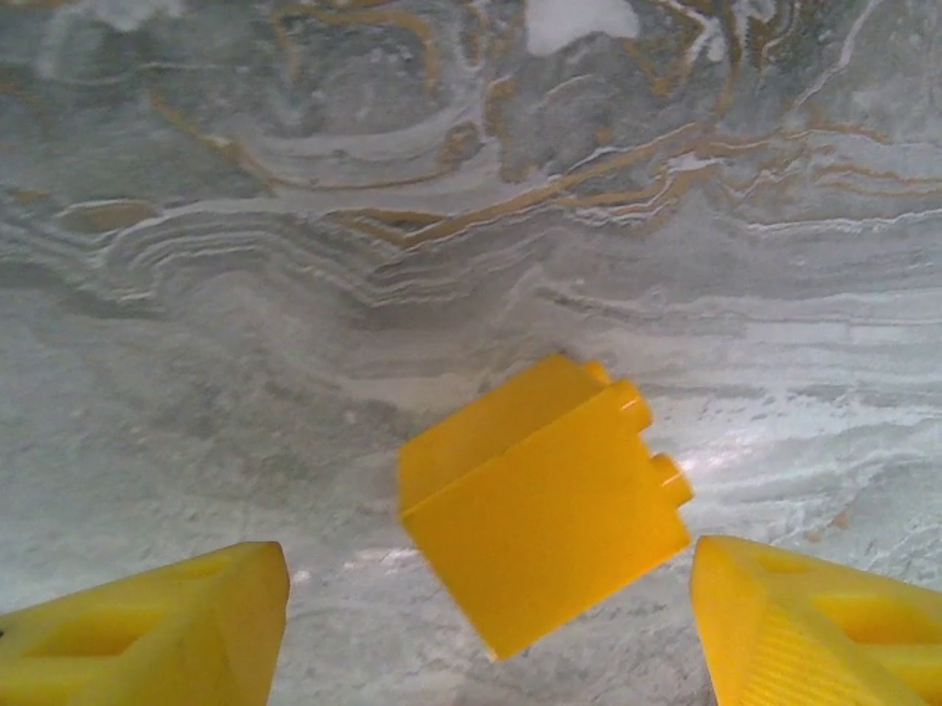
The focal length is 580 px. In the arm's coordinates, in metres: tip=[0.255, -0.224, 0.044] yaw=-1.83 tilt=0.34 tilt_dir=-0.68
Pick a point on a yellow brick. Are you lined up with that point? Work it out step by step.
Yellow brick: at (543, 500)
Where the gripper would land: (486, 571)
Offset right in the picture ≈ 0.009 m
Offset up in the picture ≈ 0.012 m
Picture right, in the arm's axes = (cos(yaw), sin(yaw)) = (cos(-1.83), sin(-1.83)) = (-0.256, -0.967)
Picture up, in the arm's axes = (-sin(yaw), cos(yaw)) = (0.967, -0.256)
Move = offset right × picture right + offset up × picture up = 0.009 × (-0.256, -0.967) + 0.012 × (0.967, -0.256) = (0.009, -0.012) m
Goal = tip + move = (0.255, -0.224) + (0.009, -0.012) = (0.264, -0.236) m
Length of the move = √(0.009² + (-0.012)²) = 0.015 m
Lined up (within 0.02 m)? 0.015 < 0.02, so yes
